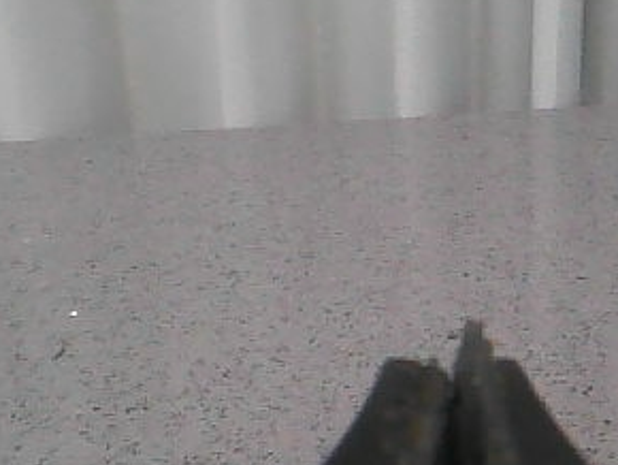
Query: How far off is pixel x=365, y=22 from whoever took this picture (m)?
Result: Roughly 0.793 m
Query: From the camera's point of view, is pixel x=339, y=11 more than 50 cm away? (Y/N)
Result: Y
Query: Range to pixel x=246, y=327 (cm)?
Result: Roughly 52.0 cm
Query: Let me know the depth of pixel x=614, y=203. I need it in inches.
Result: Roughly 24.7 in
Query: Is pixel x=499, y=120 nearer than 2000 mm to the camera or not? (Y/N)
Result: Y
